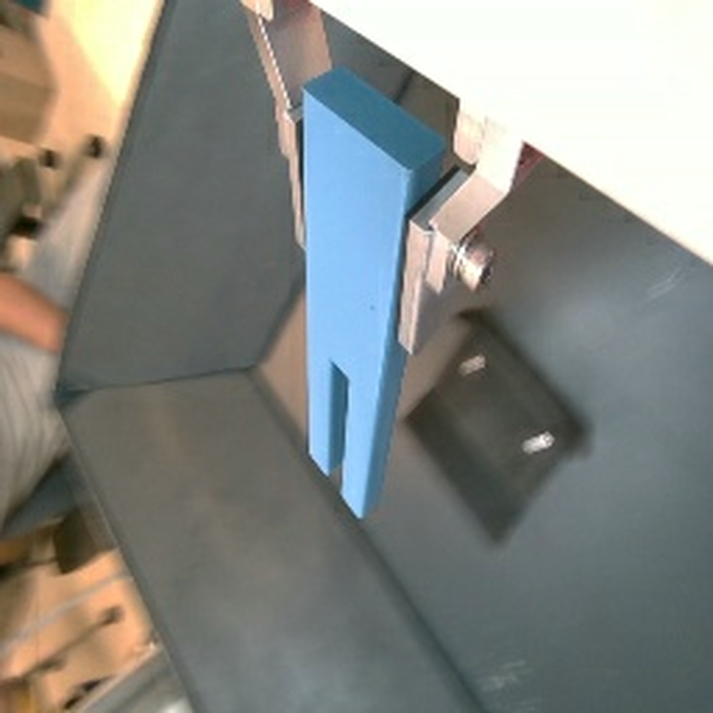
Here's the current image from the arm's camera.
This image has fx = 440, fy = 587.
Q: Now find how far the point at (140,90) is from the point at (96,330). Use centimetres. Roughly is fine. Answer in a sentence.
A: The Euclidean distance from the point at (96,330) to the point at (140,90) measures 21 centimetres.
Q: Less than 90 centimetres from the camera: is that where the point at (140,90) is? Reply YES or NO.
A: YES
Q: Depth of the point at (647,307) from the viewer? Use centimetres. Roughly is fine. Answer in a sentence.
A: The estimated depth of the point at (647,307) from the camera is 34 centimetres.
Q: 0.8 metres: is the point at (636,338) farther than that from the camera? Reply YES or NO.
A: NO
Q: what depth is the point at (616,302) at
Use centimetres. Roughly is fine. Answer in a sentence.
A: From where the picture was taken, the point at (616,302) is about 35 centimetres away.
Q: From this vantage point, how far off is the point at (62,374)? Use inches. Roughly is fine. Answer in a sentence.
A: The camera sees the point at (62,374) at a depth of 20 inches.
